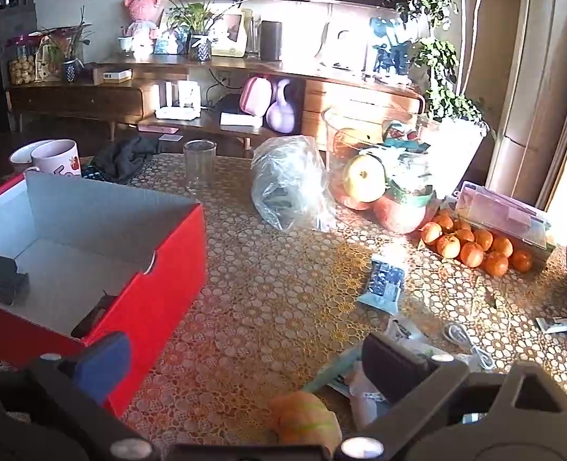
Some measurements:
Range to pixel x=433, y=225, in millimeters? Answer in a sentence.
Seen from the camera, pixel x=433, y=225 lies at a depth of 555 millimeters.
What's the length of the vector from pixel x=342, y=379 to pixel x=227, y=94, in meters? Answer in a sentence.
Between pixel x=342, y=379 and pixel x=227, y=94, the distance is 1.965 meters.
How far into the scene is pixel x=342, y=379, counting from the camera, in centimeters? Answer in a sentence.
The depth of pixel x=342, y=379 is 34.3 centimeters.
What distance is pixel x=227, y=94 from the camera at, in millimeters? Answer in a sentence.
Relative to the camera, pixel x=227, y=94 sits at a depth of 2059 millimeters.
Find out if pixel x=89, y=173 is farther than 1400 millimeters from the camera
No
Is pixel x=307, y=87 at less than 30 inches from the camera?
No
